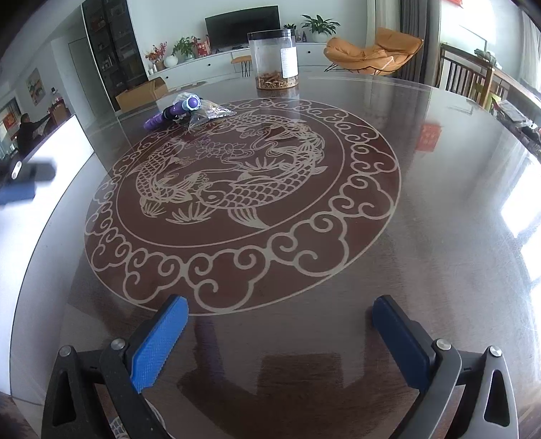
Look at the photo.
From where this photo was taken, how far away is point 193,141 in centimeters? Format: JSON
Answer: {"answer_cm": 25.4}
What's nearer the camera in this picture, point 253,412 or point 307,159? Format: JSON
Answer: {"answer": "point 253,412"}
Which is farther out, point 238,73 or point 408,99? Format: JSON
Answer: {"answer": "point 238,73"}
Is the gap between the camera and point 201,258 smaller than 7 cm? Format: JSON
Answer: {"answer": false}
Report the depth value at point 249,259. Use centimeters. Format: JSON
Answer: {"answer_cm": 13.9}
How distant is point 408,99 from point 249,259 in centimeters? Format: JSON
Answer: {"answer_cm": 40.7}
